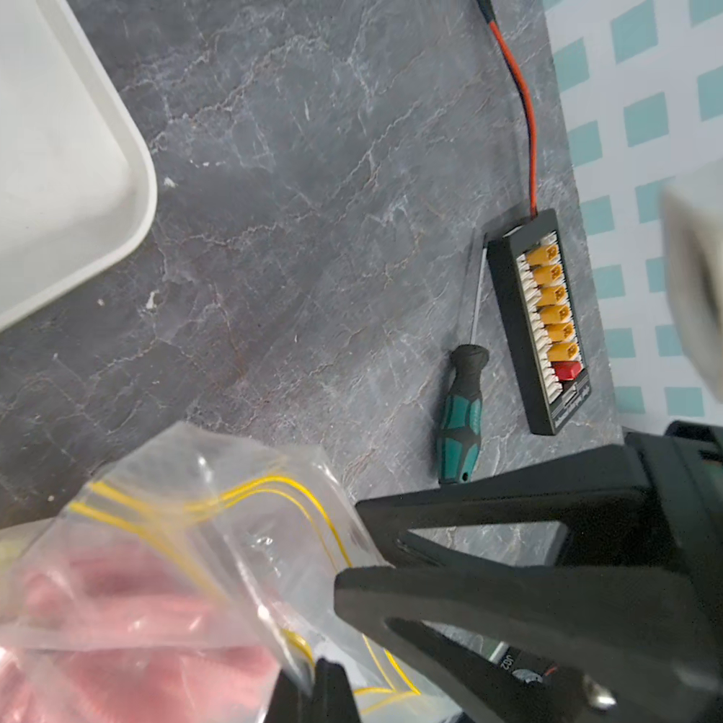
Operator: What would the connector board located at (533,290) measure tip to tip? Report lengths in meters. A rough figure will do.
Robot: 0.14 m, roughly.
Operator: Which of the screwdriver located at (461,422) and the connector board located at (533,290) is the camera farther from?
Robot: That's the connector board.
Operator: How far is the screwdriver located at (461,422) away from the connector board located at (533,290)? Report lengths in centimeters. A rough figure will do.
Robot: I get 12 cm.
